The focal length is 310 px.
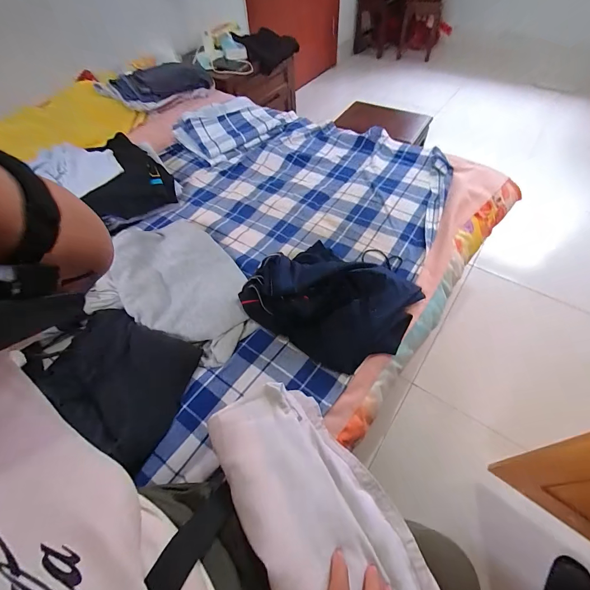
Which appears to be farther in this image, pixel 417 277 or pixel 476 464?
pixel 476 464

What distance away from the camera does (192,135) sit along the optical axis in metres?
1.05

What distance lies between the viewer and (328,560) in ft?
1.07

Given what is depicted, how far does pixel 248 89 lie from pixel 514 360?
1.60 m

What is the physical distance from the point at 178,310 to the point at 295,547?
0.45 m

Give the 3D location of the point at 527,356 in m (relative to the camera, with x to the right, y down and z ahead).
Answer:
(0.860, 0.227, 1.165)

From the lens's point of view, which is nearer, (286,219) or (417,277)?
(417,277)

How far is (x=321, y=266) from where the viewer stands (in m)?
0.62

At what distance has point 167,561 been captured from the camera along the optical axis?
10.97 inches

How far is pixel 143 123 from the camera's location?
1.16 meters

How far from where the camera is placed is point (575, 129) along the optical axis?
1797 millimetres

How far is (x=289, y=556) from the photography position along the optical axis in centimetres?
32.5

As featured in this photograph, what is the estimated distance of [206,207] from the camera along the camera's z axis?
2.856 ft

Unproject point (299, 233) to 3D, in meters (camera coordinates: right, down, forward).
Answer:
(0.010, -0.153, 0.782)

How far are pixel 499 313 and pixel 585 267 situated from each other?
69.2 cm

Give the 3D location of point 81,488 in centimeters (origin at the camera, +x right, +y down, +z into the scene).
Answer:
(-15.8, 14.3, 23.2)

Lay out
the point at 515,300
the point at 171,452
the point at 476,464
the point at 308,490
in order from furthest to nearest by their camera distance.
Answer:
the point at 515,300, the point at 476,464, the point at 171,452, the point at 308,490

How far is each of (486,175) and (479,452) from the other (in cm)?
77.0

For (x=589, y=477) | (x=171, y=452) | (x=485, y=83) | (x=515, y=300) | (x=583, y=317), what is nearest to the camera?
(x=171, y=452)

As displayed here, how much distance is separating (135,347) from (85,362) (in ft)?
0.27

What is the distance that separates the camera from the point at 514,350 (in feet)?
3.90

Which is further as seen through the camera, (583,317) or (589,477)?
(583,317)

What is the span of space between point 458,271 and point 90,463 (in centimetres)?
72.4
